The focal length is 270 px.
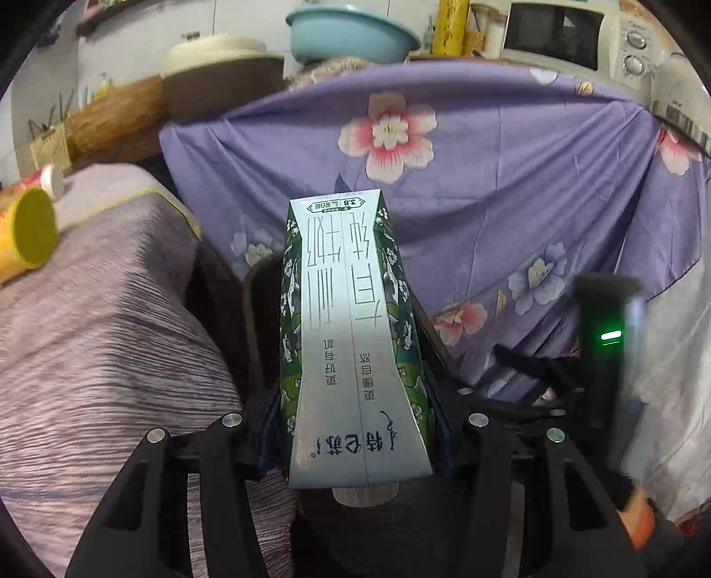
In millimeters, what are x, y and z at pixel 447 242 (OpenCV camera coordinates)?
(158, -98, 449)

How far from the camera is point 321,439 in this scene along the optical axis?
7.9 cm

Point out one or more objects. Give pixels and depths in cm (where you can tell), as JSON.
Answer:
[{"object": "milk carton", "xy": [351, 320], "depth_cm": 9.7}, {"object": "draped purple floral cloth", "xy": [511, 187], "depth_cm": 34.2}, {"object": "yellow-lidded can", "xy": [27, 231]}, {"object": "ribbed mauve cloth", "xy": [98, 338]}]

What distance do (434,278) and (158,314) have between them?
0.454 meters

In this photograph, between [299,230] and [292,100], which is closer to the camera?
[299,230]

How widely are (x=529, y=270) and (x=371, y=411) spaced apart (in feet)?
1.464

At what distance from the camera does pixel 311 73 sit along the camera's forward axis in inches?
16.71

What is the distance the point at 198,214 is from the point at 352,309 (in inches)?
20.63

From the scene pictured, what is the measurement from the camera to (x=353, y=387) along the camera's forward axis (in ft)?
0.284

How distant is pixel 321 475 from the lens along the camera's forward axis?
7.3 centimetres

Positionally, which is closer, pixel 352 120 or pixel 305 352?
pixel 305 352

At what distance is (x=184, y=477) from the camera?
6.0cm

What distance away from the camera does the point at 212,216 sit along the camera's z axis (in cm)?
48.7

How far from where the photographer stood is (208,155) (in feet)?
1.346

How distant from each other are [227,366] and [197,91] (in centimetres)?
49.0

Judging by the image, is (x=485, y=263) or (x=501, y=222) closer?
(x=501, y=222)

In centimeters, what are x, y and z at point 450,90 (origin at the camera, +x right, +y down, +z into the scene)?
(13.7, -30.3, 29.4)

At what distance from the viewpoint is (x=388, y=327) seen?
96mm
